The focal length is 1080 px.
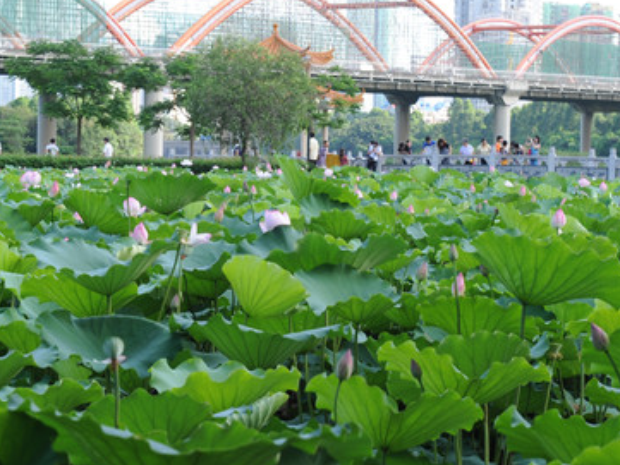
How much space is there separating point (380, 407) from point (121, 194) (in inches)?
83.3

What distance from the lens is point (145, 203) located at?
3.32 m

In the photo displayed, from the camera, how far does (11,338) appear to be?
1583 millimetres

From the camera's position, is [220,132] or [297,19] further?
[297,19]

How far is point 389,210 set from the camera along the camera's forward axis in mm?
3315

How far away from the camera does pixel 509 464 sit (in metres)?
1.69

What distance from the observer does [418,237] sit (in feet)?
9.96

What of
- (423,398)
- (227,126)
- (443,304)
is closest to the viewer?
(423,398)

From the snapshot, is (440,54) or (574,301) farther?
(440,54)

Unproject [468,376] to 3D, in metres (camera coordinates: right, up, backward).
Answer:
(0.20, -0.18, -1.37)

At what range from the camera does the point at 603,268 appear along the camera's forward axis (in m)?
1.67

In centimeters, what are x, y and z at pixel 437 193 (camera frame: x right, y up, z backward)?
(64, 20, -555)

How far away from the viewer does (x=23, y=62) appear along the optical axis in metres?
39.1

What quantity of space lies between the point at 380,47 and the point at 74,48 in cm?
3580

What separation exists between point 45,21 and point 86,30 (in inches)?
183

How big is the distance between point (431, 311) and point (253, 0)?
178ft

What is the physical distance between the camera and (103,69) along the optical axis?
37.9m

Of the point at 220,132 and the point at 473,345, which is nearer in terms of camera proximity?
the point at 473,345

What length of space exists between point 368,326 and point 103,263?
1.69ft

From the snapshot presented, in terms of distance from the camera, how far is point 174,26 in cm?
6121

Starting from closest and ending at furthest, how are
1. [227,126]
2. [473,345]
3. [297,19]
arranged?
1. [473,345]
2. [227,126]
3. [297,19]

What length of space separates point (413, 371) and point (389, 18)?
69.8m

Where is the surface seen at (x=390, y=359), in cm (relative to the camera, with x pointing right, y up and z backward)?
(10, -16, -138)
